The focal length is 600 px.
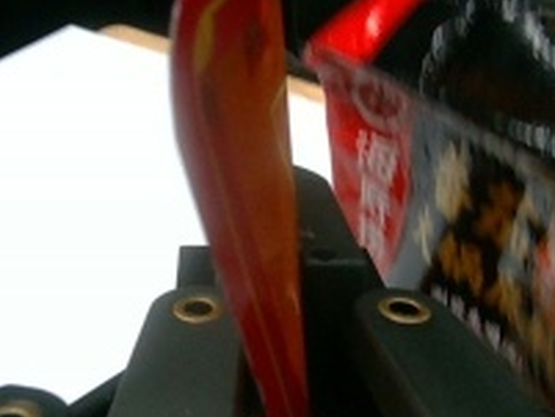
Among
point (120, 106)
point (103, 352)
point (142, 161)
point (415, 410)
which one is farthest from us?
point (120, 106)

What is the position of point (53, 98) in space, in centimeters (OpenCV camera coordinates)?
(-24.0, -11.9, 61.9)

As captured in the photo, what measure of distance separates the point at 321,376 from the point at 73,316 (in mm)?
335

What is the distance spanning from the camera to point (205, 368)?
66mm

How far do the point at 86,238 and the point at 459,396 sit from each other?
1.347 feet

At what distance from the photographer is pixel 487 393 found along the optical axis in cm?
6.3

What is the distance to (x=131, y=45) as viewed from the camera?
0.700 m

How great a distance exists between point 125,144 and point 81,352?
22.6cm

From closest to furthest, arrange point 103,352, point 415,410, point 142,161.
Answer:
point 415,410 → point 103,352 → point 142,161

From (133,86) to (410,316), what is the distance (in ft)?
1.912

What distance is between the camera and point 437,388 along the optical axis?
6.3cm

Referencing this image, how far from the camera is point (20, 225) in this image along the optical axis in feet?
1.505

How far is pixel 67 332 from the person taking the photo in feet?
1.221

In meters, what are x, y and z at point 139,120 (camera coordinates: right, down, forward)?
(-0.133, -0.085, 0.563)

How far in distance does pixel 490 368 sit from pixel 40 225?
44.2 cm

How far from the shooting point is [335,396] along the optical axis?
0.270 feet

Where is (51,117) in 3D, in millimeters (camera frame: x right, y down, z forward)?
(-231, -93, 588)

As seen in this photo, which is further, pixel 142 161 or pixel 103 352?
pixel 142 161

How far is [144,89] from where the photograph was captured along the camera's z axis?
610 mm

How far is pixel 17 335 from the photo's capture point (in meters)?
0.374

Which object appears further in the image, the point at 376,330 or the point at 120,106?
the point at 120,106

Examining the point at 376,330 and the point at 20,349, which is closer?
the point at 376,330

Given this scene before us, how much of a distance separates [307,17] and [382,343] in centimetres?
171.4
